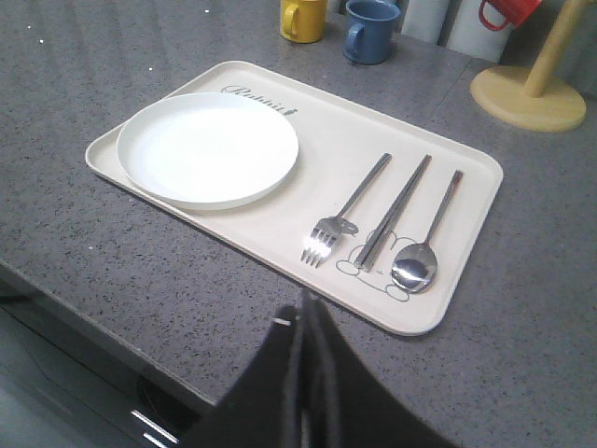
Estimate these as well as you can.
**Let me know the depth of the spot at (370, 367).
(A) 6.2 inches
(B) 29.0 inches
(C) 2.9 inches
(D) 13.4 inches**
(D) 13.4 inches

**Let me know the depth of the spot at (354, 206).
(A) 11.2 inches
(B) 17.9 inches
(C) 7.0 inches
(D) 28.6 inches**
(B) 17.9 inches

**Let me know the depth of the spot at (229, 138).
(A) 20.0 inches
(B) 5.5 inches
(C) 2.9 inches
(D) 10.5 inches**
(A) 20.0 inches

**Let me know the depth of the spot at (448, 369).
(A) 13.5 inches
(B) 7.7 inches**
(A) 13.5 inches

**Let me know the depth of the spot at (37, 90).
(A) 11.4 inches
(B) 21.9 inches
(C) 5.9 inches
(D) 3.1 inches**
(B) 21.9 inches

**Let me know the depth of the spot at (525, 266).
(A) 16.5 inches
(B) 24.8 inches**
(A) 16.5 inches

